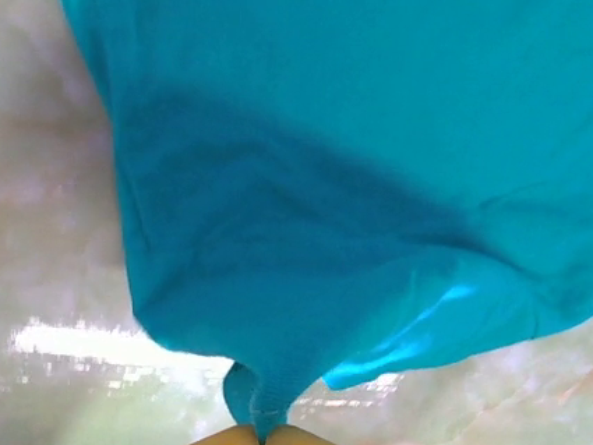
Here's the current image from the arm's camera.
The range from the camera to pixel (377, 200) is twenty-two centimetres.
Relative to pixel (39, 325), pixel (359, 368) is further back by four centimetres.
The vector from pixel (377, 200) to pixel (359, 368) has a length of seven centimetres.
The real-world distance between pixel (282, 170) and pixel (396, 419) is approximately thirteen centimetres.
